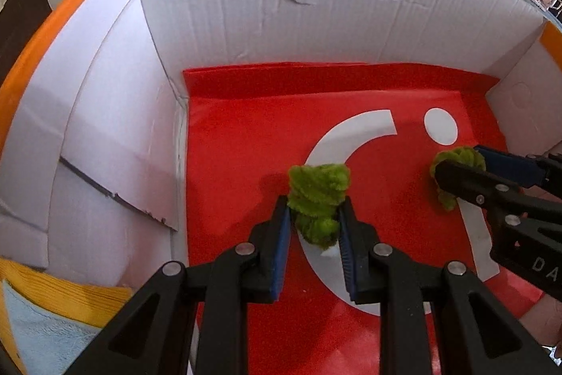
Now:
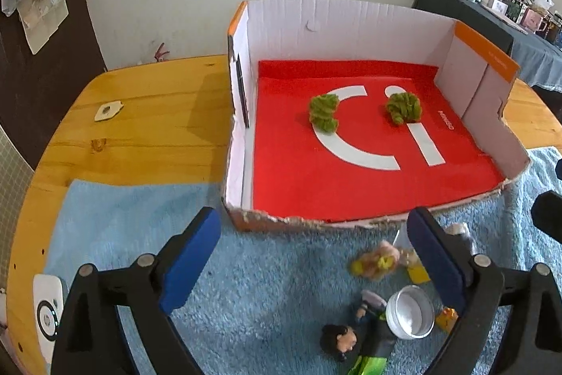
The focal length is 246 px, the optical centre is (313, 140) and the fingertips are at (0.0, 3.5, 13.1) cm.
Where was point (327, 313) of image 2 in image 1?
out of view
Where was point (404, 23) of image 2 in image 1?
[480, 7]
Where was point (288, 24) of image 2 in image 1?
out of view
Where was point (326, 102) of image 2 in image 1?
[316, 180]
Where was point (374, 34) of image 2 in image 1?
[425, 19]
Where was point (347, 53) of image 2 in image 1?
[368, 49]
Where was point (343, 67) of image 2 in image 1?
[357, 76]
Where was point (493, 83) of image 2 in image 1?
out of view
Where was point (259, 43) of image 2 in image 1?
[175, 33]
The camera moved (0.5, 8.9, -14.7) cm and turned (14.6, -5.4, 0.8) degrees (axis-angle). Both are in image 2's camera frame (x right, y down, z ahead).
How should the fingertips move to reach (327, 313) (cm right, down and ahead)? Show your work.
In image 1: out of view, so can't triangulate
Estimated depth ≈ 13.8 cm
Right of the camera ≈ 0.9 cm
Down from the camera ≈ 11.8 cm
From the fingertips = (right, down, depth) − fingertips = (0.9, 11.8, 13.8) − (0.0, 3.5, 13.1) = (0.9, 8.3, 0.7) cm
Between the fingers? no
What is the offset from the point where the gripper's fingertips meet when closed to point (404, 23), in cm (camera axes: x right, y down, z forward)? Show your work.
In image 1: (480, 7)
Lens distortion: too large to triangulate
Estimated depth ≈ 27.2 cm
Right of the camera ≈ 11.5 cm
Down from the camera ≈ -14.9 cm
From the fingertips = (right, down, depth) − fingertips = (11.5, -14.9, 27.2) − (0.0, 3.5, 13.1) = (11.5, -18.4, 14.1) cm
Between the fingers? no
